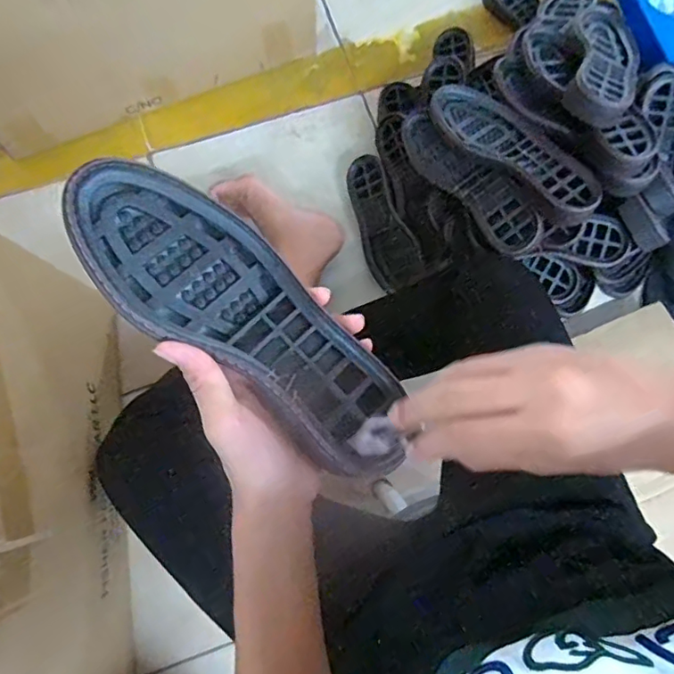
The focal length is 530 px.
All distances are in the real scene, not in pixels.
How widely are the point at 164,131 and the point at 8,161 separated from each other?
272mm

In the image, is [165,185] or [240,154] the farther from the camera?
[240,154]

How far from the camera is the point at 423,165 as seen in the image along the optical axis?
759mm

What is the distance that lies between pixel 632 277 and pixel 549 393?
0.757m

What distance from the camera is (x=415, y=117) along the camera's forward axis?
0.748 metres

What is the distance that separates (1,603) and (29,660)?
0.286 feet

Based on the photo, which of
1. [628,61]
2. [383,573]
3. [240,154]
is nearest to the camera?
[383,573]

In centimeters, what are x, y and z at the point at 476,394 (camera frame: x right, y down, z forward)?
(7.0, 2.9, 26.7)

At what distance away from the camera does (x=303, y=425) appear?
12.60 inches

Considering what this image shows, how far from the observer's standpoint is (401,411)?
11.74 inches

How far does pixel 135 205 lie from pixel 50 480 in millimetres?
322

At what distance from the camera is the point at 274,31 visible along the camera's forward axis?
885 millimetres

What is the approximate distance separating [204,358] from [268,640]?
17.5 cm

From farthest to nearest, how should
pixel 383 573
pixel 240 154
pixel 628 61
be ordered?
1. pixel 240 154
2. pixel 628 61
3. pixel 383 573

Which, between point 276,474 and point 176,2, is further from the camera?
point 176,2

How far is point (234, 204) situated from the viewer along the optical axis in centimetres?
83.9

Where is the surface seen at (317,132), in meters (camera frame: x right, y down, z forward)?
(-0.035, -0.371, 0.957)

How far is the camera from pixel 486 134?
28.45 inches

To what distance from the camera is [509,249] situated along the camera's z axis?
0.717 m

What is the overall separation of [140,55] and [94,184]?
25.68 inches

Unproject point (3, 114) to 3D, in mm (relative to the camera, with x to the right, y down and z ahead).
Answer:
(-506, -337, 801)

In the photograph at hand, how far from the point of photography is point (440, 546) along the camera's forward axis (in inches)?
16.70

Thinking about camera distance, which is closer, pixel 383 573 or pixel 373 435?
pixel 373 435
